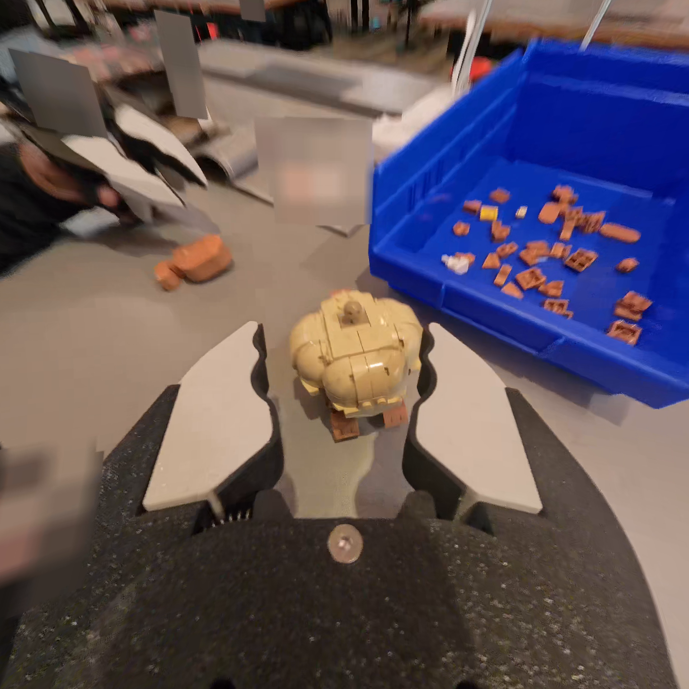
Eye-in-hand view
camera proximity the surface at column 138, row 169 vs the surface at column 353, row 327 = the surface at column 353, row 327
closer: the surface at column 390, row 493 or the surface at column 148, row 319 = the surface at column 390, row 493
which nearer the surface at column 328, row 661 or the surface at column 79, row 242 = the surface at column 328, row 661
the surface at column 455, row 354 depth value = 10.4 cm
